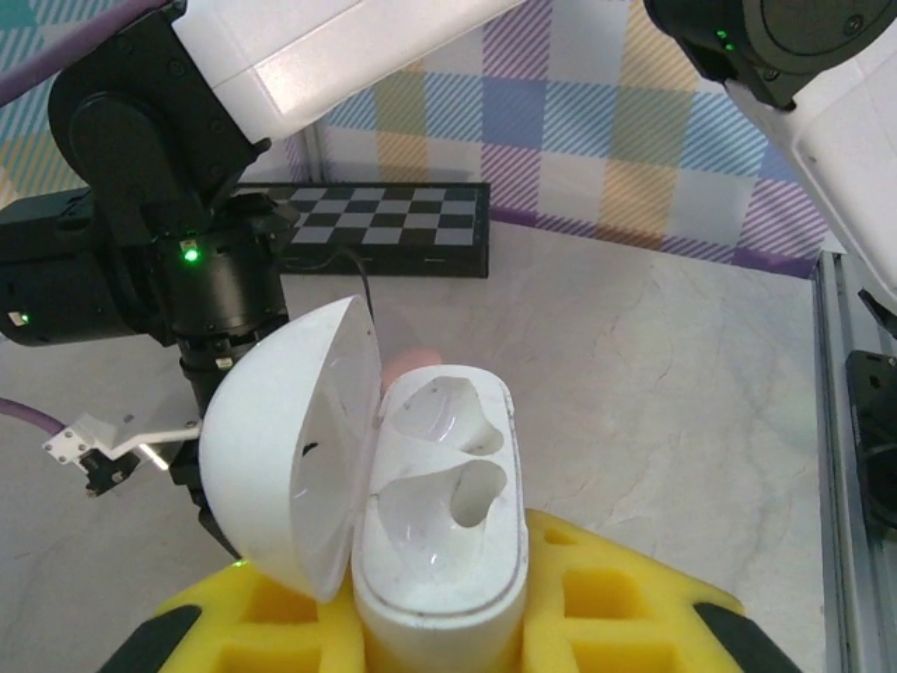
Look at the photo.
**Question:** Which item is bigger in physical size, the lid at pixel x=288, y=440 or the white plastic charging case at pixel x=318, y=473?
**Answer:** white plastic charging case

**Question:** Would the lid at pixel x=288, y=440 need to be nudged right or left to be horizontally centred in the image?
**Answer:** right

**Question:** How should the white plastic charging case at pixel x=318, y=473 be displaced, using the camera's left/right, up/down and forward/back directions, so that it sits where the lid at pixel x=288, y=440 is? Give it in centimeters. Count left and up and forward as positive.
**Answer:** 0.2, 0.5, -0.6

